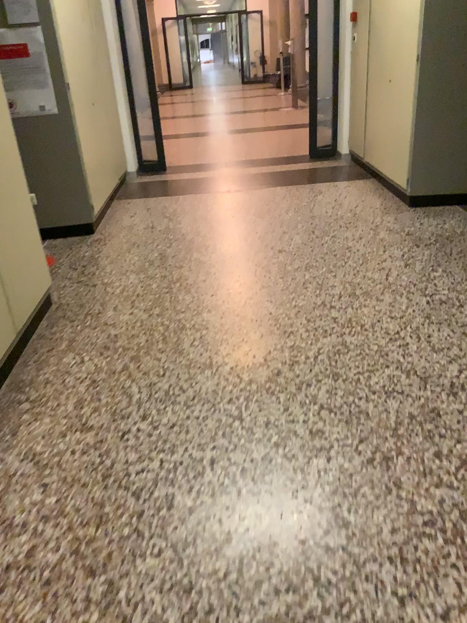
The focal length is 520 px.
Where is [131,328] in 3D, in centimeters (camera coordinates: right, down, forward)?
(-56, 13, 286)

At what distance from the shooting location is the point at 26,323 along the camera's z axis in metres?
2.64

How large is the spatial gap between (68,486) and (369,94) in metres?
4.51

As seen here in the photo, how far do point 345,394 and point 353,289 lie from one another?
1041 mm

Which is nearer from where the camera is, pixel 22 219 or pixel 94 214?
pixel 22 219

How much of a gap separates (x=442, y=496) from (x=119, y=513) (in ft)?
3.48

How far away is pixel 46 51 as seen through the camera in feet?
12.3

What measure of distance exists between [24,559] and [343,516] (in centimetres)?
99

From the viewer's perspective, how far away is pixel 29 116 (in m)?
3.85

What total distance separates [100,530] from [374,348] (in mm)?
1489

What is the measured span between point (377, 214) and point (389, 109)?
933 millimetres

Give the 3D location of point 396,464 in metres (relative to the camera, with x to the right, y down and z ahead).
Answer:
(0.58, 0.56, 1.82)

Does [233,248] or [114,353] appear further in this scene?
[233,248]

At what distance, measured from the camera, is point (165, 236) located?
13.9 ft

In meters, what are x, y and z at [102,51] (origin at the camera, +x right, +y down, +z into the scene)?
(-1.24, -2.41, 4.93)

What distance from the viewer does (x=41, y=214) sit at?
13.6 feet

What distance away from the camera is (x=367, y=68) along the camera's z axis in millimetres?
4938

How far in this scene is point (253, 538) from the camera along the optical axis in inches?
62.7

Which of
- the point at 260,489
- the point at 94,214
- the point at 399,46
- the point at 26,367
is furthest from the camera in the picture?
the point at 94,214

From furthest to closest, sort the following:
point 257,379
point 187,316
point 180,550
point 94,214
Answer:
1. point 94,214
2. point 187,316
3. point 257,379
4. point 180,550

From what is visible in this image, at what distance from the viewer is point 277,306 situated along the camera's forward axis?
297 cm

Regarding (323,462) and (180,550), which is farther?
(323,462)

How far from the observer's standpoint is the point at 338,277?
129 inches
